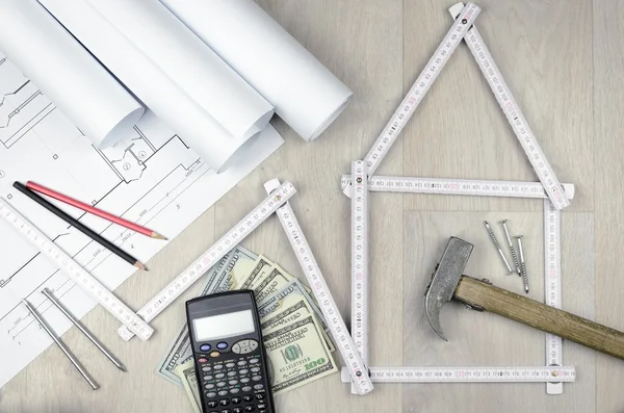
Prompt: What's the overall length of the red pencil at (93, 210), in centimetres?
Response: 15.3 cm

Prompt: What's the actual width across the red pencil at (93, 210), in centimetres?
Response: 0.6 cm

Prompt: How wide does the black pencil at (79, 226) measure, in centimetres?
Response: 0.8 cm

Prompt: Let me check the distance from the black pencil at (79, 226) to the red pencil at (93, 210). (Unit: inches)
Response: 0.8 in

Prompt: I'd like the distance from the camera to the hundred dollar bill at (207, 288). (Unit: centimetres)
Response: 118.4 cm

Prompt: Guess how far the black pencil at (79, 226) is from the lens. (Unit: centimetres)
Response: 117.8 cm

